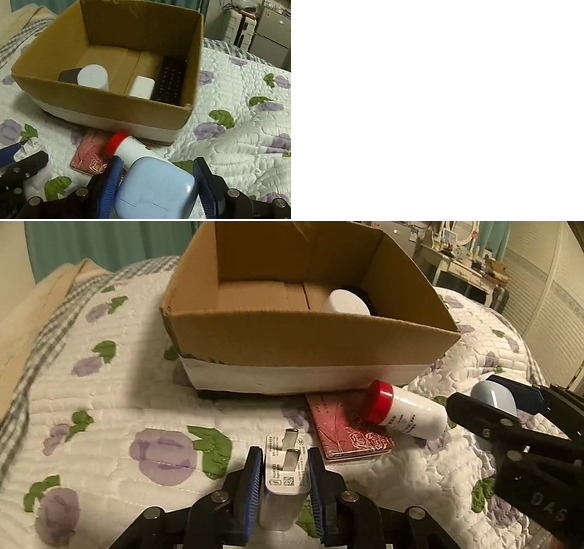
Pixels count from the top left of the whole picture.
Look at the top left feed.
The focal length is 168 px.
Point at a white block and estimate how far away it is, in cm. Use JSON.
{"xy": [141, 86], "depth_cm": 21.6}
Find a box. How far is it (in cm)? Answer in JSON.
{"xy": [117, 107], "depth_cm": 15.5}
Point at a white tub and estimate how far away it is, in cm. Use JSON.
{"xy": [92, 76], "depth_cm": 16.0}
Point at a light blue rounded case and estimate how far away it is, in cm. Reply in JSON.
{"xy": [155, 197], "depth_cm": 9.1}
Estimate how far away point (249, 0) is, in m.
1.15
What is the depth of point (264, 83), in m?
0.30
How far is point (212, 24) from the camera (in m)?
1.71
